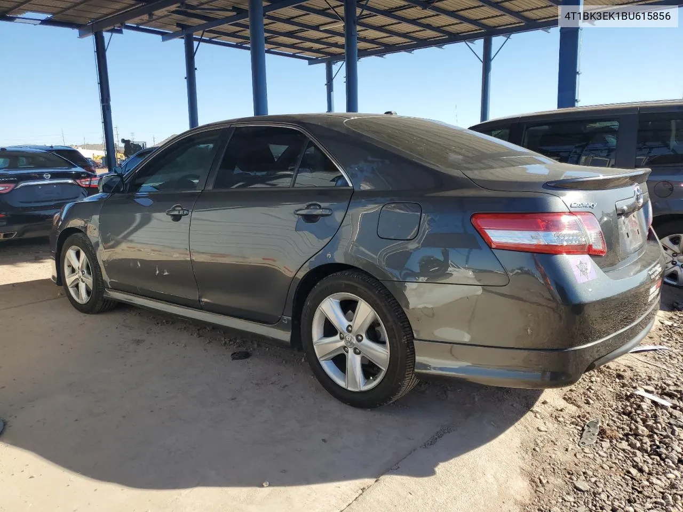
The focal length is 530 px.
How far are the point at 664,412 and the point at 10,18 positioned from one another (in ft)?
58.9

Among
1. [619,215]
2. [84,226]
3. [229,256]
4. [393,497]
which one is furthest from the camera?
[84,226]

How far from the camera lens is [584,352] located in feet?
7.49

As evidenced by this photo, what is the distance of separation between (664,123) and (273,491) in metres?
4.63

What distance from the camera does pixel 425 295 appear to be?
2436 mm

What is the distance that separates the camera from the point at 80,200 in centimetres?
455

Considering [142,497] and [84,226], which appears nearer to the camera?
[142,497]

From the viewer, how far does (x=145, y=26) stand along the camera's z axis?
17.3 m

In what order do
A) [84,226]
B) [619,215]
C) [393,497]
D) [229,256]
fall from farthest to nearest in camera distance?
[84,226]
[229,256]
[619,215]
[393,497]

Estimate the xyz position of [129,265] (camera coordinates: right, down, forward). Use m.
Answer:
(-1.60, 0.07, 3.98)

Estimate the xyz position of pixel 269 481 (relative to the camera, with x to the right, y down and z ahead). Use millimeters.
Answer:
(-310, 966, 2260)

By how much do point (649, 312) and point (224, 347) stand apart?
2.67 metres

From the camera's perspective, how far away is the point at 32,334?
13.4 feet

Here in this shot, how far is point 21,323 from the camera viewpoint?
4336 millimetres

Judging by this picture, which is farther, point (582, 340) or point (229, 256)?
point (229, 256)

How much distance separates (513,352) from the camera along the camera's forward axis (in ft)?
7.54

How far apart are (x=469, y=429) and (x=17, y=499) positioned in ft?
6.70

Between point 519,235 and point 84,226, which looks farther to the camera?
point 84,226

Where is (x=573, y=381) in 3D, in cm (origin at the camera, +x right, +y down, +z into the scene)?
(102, 55, 231)

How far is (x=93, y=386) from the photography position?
10.4 feet

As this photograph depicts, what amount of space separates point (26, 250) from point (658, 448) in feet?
26.9

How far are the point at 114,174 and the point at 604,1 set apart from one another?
48.8 feet

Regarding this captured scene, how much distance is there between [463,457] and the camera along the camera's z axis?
242cm
